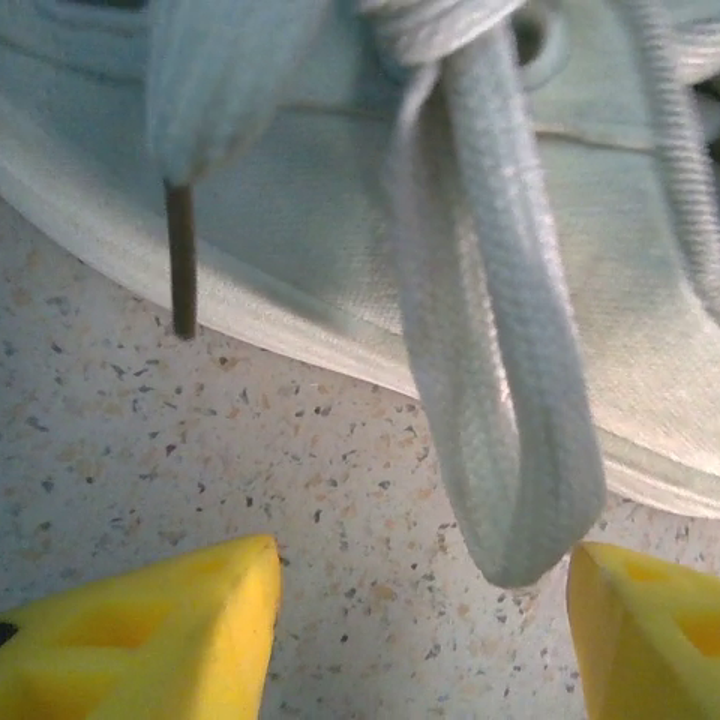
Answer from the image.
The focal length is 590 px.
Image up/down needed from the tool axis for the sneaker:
up
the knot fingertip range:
8 centimeters
